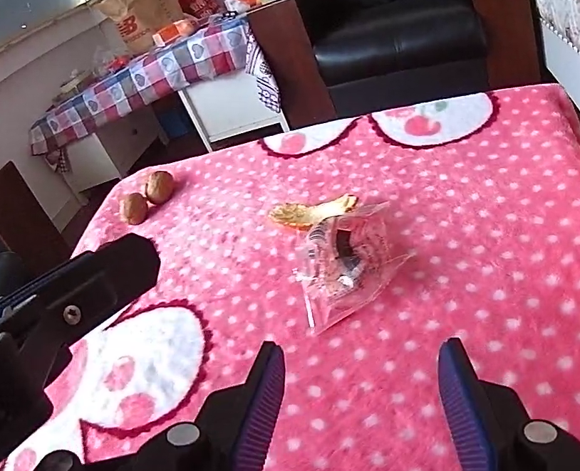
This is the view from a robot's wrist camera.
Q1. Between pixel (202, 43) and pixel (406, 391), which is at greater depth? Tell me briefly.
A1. Pixel (202, 43) is further away.

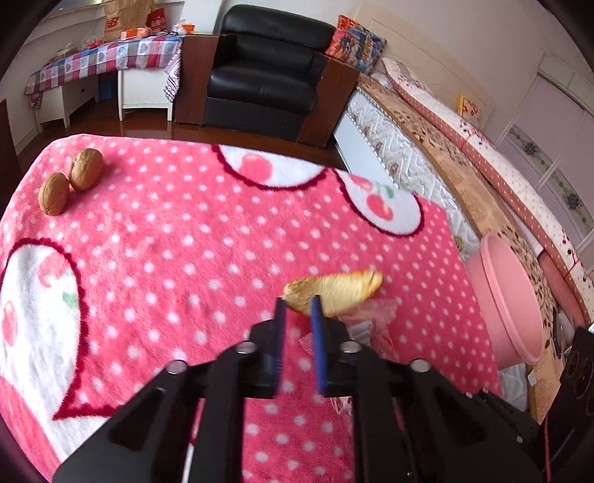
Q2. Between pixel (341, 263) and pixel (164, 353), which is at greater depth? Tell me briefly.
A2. Pixel (341, 263) is further away.

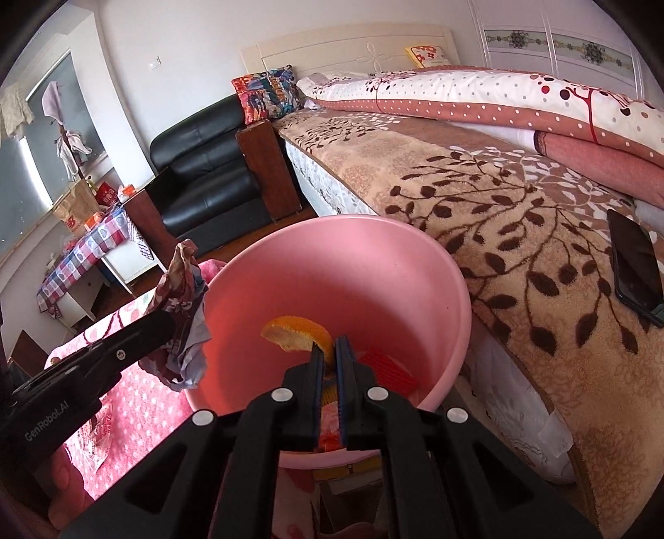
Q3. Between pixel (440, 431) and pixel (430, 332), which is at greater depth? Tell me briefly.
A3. Pixel (430, 332) is further away.

